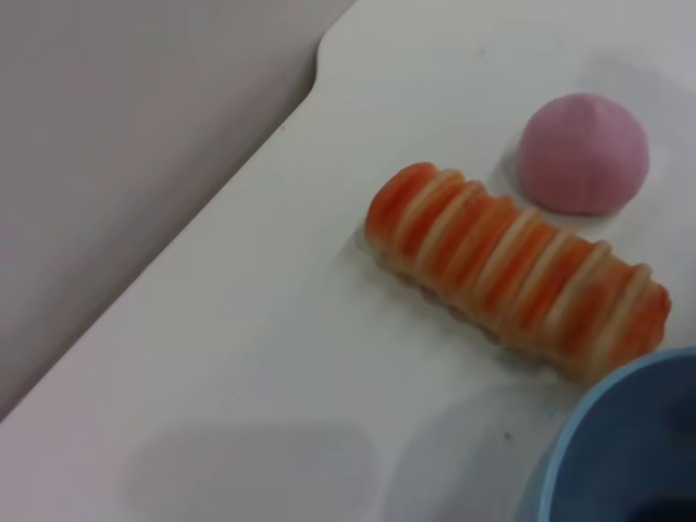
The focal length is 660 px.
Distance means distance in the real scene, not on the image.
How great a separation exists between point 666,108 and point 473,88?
0.362 feet

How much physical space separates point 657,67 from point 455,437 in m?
0.268

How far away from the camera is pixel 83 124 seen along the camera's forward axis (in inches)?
12.05

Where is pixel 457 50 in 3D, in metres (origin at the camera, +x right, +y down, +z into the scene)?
(0.075, -0.137, 0.428)

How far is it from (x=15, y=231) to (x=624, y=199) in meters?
0.291

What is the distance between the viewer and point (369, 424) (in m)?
0.296

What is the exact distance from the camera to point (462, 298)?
0.303m

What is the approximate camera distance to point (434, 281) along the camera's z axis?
0.310 meters

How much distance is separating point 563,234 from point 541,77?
0.151 metres

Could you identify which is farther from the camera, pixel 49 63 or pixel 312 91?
pixel 312 91

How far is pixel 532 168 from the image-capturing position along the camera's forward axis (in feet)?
1.118

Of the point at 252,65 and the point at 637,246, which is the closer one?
the point at 637,246

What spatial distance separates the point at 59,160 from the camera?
0.996ft

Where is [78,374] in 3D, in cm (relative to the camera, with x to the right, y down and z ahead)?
(-12.5, 5.3, 32.0)

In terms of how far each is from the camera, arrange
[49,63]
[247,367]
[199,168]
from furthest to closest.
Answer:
[199,168] → [247,367] → [49,63]

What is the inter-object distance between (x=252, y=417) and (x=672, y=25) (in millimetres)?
357

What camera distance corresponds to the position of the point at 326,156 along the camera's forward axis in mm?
387

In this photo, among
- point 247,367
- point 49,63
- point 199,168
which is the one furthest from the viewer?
point 199,168

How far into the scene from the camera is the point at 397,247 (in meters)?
0.315

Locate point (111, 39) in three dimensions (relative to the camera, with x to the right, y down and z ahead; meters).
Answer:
(-0.102, -0.100, 0.298)

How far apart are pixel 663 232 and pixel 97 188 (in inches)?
11.29

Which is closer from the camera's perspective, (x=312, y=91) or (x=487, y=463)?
(x=487, y=463)

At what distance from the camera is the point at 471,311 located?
305 mm
